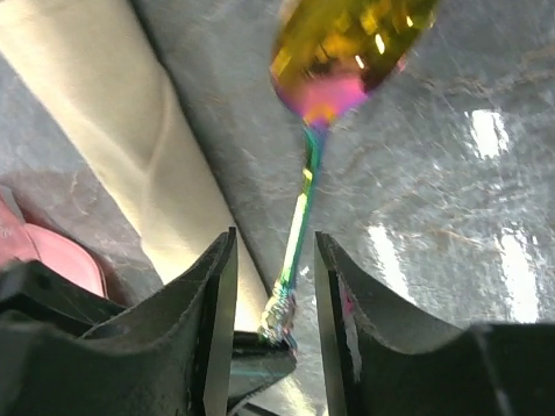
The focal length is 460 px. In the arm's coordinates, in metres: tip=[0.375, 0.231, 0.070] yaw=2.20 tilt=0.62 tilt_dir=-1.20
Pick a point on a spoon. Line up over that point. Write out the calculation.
Spoon: pixel (357, 11)
Going straight down, the gripper lands at: (357, 151)
Error right in the image ≈ 0.008 m
Error up in the image ≈ 0.070 m
Image right, in the arm's axes = (cos(yaw), sin(yaw)) = (cos(2.20), sin(2.20)) = (-0.589, 0.808)
Image up, in the arm's axes = (-sin(yaw), cos(yaw)) = (-0.808, -0.589)
Move = error right * image right + error up * image up = 0.008 * (-0.589, 0.808) + 0.070 * (-0.808, -0.589) = (-0.061, -0.035) m
Goal = tip + move = (0.375, 0.231) + (-0.061, -0.035) = (0.314, 0.196) m
Distance to move = sqrt((-0.061)^2 + (-0.035)^2) = 0.070 m
Lined up before moving (within 0.02 m)? 0.070 >= 0.02, so no
